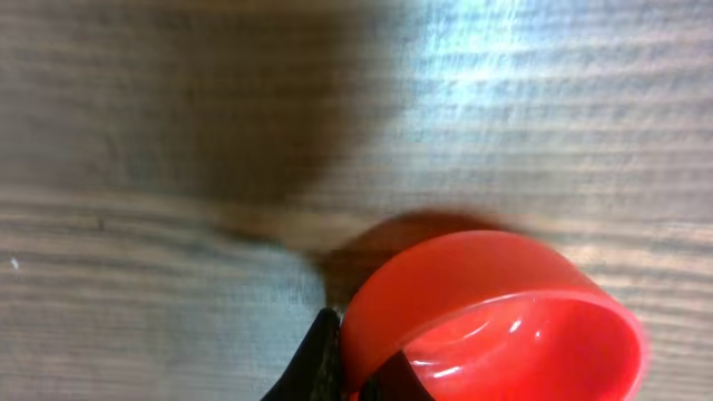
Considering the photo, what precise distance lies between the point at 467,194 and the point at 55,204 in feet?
0.331

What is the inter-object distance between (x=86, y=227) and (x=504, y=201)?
10.5 centimetres

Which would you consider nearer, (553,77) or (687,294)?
(553,77)

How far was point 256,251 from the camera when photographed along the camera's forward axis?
94 millimetres

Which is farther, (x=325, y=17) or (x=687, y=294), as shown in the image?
(x=687, y=294)

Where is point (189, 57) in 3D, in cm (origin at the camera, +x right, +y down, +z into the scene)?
(-3.5, -3.0, 7.5)

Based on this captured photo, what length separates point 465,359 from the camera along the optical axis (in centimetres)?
10.5

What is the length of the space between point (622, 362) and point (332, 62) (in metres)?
0.097

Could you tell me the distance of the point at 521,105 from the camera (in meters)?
0.081

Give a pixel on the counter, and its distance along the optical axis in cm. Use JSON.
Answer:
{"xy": [502, 67], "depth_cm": 7.8}

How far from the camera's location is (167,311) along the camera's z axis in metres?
0.101

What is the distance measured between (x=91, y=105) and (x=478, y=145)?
8.7 cm

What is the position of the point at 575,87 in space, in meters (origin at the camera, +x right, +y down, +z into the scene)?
(0.048, -0.025, 0.080)

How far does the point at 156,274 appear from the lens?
3.78 inches

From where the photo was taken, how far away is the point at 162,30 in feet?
0.240

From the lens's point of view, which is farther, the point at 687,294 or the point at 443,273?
the point at 687,294

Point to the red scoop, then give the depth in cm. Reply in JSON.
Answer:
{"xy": [489, 323], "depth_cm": 10.0}

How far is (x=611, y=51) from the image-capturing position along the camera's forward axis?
7.7 cm

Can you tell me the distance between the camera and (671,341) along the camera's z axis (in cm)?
11.1
